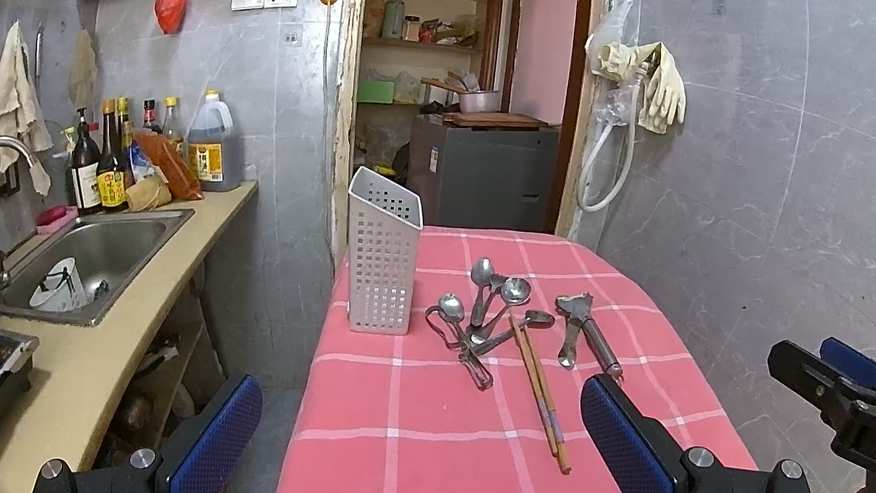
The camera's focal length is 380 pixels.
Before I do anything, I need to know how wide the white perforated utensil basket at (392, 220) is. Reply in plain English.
Best guess: 7.0 cm.
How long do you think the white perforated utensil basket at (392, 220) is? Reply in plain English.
I'd say 19.2 cm.
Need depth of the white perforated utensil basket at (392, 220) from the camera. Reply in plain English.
The depth is 37.6 cm.
